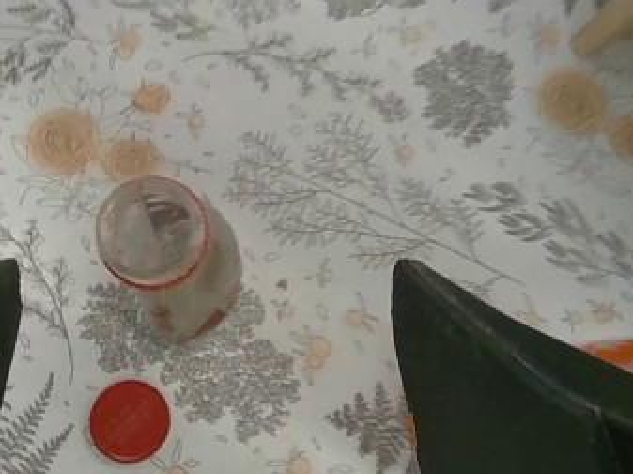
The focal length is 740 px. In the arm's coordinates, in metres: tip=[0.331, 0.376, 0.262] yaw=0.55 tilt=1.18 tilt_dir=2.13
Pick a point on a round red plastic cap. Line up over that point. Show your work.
Round red plastic cap: pixel (128, 418)
Going straight down, the gripper lands at: (220, 362)
Error right in the image ≈ -0.045 m
Error up in the image ≈ -0.028 m
Image right, in the arm's axes = (cos(yaw), sin(yaw)) = (cos(0.55), sin(0.55)) = (0.853, 0.523)
Image up, in the arm's axes = (-sin(yaw), cos(yaw)) = (-0.523, 0.853)
Move = error right × image right + error up × image up = -0.045 × (0.853, 0.523) + (-0.028) × (-0.523, 0.853) = (-0.024, -0.047) m
Target = tip + move = (0.331, 0.376) + (-0.024, -0.047) = (0.307, 0.329) m
Length of the move = √((-0.024)² + (-0.047)²) = 0.053 m
Lined up already (within 0.02 m)? 0.053 ≥ 0.02, so no
